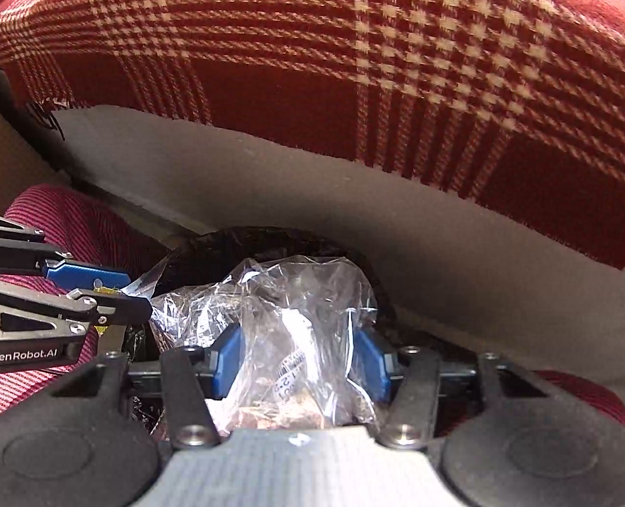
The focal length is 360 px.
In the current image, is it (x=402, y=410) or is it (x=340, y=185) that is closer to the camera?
(x=402, y=410)

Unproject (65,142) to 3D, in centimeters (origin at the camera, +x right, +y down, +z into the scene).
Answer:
(-56.2, -25.1, 65.1)

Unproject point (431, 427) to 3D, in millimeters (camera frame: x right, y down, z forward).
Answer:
(23, 34, 62)

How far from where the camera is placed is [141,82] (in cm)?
25.2

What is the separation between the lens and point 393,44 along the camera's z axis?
0.14m

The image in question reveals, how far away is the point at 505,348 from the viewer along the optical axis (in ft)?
1.63

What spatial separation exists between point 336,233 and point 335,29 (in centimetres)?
31.0

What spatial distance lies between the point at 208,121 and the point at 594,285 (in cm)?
36.9

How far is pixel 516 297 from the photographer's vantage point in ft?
1.18

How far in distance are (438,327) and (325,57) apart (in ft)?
1.62

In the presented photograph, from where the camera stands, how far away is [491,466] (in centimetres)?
4.5

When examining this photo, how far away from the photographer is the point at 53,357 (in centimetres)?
12.1

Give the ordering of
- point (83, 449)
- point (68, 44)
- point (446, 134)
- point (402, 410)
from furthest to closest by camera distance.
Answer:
1. point (68, 44)
2. point (446, 134)
3. point (402, 410)
4. point (83, 449)

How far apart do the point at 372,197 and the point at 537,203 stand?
182 mm

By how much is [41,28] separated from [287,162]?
299 mm

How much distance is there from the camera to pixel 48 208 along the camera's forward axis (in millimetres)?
310

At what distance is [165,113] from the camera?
278 mm

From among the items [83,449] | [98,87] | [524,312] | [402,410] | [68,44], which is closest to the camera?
[83,449]

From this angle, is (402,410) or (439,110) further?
(439,110)

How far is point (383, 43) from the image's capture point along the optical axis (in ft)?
0.48

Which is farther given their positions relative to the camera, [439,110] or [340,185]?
[340,185]

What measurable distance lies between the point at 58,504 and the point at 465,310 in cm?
49.1

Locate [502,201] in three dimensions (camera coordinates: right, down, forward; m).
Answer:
(0.116, -0.031, 0.196)
